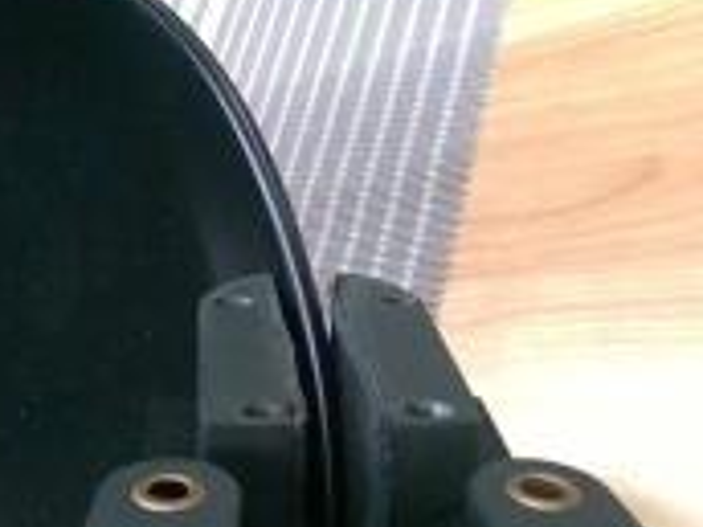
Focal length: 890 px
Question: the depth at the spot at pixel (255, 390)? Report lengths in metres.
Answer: 0.079 m

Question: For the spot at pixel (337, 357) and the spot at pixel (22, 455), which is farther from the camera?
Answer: The spot at pixel (22, 455)

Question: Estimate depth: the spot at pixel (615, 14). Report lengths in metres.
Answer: 0.279 m

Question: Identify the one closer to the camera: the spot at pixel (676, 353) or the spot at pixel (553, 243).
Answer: The spot at pixel (676, 353)

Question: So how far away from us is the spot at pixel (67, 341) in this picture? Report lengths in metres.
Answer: 0.162 m

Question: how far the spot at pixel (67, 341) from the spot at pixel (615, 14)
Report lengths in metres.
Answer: 0.196 m

